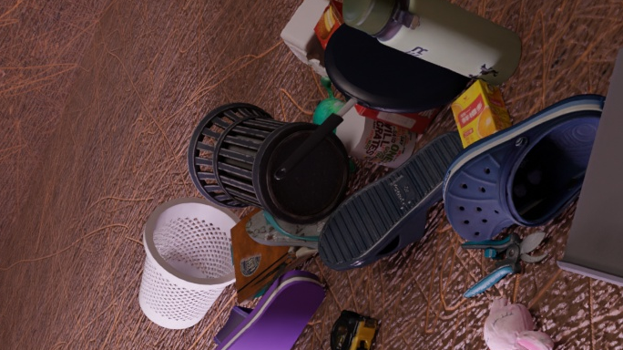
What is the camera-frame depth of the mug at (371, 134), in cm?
120.8
